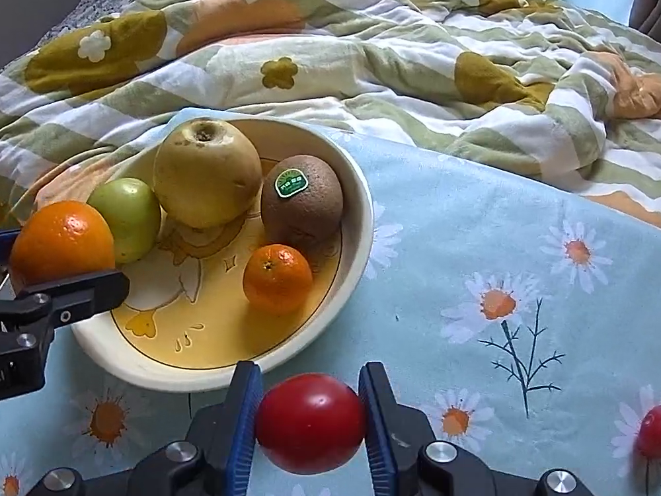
For someone looking through this camera's viewfinder, is the bowl seen at (x=186, y=321) on their left or right?
left
Would a robot be mistaken if it reported that the small orange fruit seen at (x=277, y=276) appears left of the green fruit seen at (x=127, y=205) in the camera image?
yes
Would an on-camera flash light the green fruit seen at (x=127, y=205) more strongly than the small red tomato seen at (x=311, y=422)?
no
Scanning the picture left to right like English text, which would you reach first, the green fruit seen at (x=127, y=205) or the small red tomato seen at (x=311, y=422)?
the green fruit
